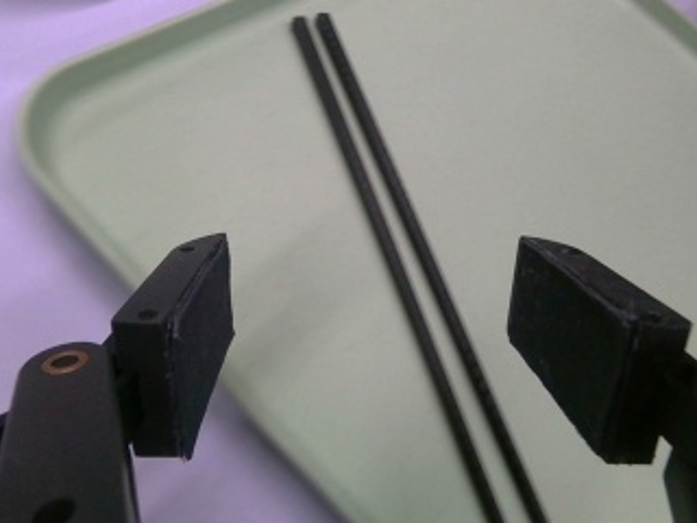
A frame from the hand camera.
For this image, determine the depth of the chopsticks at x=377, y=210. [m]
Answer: 0.179m
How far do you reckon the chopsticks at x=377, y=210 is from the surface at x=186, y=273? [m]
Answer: 0.106m
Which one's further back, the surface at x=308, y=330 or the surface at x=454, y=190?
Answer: The surface at x=454, y=190
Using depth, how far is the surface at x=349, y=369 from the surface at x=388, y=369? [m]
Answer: 0.014m
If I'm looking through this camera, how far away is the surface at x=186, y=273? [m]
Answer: 0.084m
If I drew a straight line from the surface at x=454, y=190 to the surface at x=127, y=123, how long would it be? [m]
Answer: 0.128m
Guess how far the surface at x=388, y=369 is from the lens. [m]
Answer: 0.155m
